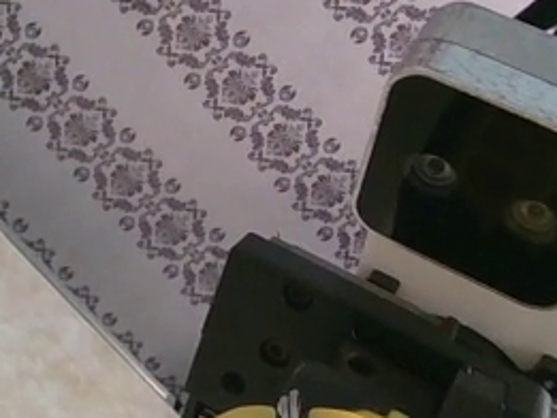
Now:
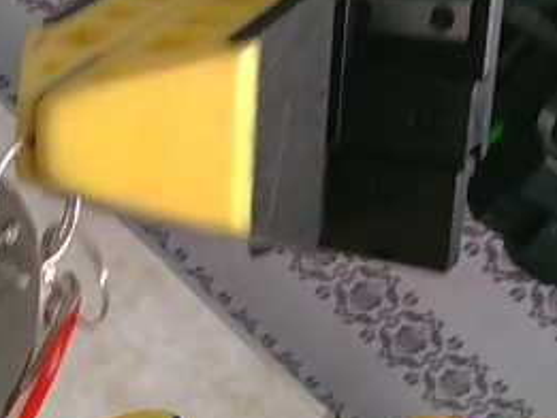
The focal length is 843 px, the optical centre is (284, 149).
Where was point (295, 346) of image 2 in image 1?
[138, 325]
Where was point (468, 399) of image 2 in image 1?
hidden
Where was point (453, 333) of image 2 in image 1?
hidden
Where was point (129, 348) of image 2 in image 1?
out of view
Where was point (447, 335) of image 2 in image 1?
hidden
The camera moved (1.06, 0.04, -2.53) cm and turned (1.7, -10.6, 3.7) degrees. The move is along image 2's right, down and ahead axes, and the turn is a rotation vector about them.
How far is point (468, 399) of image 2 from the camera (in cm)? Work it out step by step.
Match in image 1: hidden, so can't triangulate
Depth ≈ 79.2 cm
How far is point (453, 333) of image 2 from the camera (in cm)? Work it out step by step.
Match in image 1: hidden, so can't triangulate
Depth ≈ 77.7 cm
